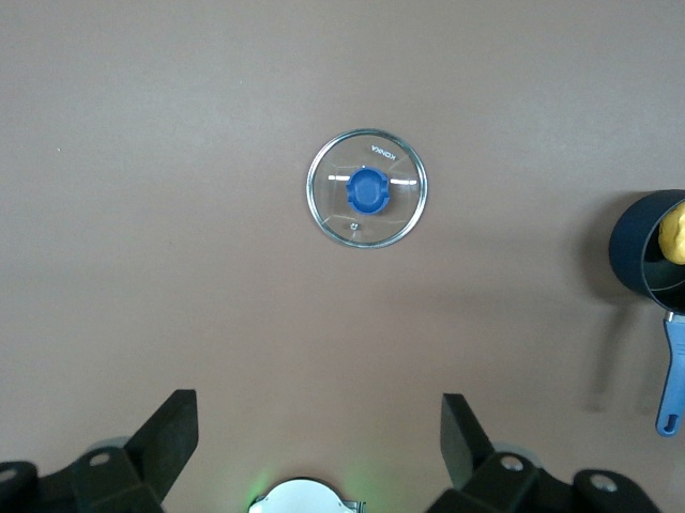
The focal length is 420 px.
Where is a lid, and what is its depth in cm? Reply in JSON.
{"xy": [367, 186], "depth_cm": 54.8}
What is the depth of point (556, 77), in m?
0.57
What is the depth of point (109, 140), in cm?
59.8
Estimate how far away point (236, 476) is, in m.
0.71
